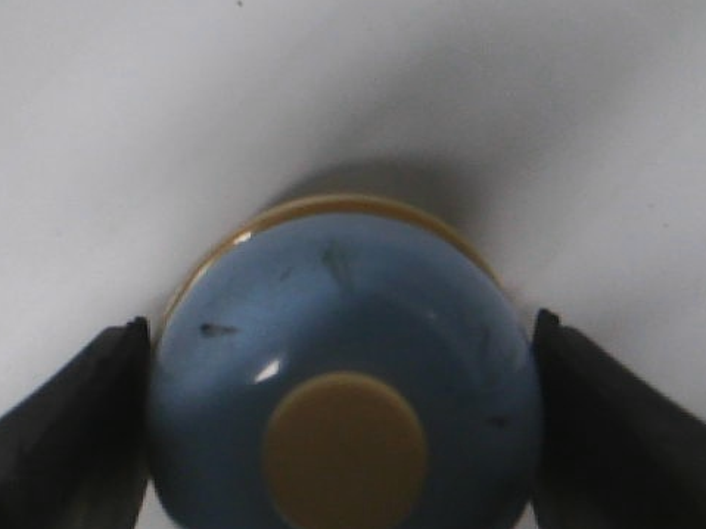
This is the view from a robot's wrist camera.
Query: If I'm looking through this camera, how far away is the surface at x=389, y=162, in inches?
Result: 5.7
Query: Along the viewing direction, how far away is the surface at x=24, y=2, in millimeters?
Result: 143
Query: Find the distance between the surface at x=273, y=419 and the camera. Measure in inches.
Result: 3.5
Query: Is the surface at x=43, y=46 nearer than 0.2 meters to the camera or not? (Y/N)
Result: Y
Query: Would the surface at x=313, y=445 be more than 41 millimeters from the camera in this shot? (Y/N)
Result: Y
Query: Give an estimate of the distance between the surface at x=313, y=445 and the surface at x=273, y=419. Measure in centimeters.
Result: 0.6
